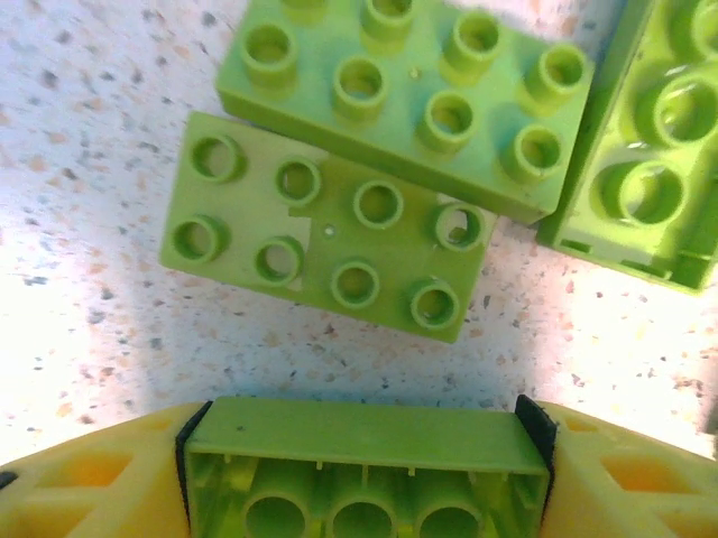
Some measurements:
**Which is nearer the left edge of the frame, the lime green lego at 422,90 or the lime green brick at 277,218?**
the lime green brick

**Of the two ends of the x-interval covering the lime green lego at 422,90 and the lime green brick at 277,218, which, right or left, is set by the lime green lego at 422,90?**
right

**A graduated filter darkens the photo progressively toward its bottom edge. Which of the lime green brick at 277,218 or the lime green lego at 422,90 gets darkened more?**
the lime green brick

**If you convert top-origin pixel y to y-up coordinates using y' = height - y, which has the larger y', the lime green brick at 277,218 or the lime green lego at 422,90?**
the lime green lego

